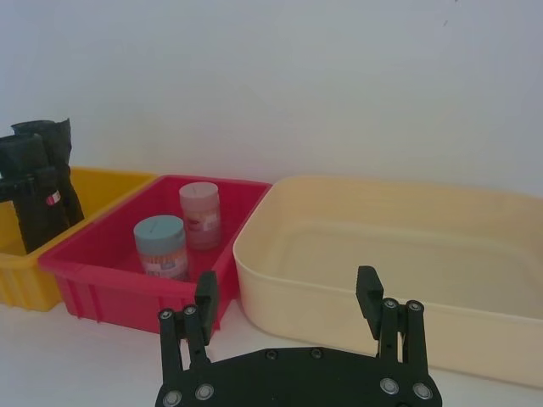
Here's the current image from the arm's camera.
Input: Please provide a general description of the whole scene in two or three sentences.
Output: Three open plastic containers stand in a row on a white surface before a plain, pale wall. The yellow one on the left holds dark items, the red one in the middle holds two lidded jars, and the cream one on the right has no visible contents. A black two-fingered gripper extends into the view from the bottom edge.
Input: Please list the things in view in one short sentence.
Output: The view contains a yellow bin with black items, a red bin with two lidded jars, a cream tub, and a black gripper.
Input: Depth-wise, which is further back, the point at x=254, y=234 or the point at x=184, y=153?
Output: The point at x=184, y=153
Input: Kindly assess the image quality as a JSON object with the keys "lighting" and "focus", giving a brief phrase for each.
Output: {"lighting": "soft and fairly even", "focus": "slightly soft, with objects still recognizable"}
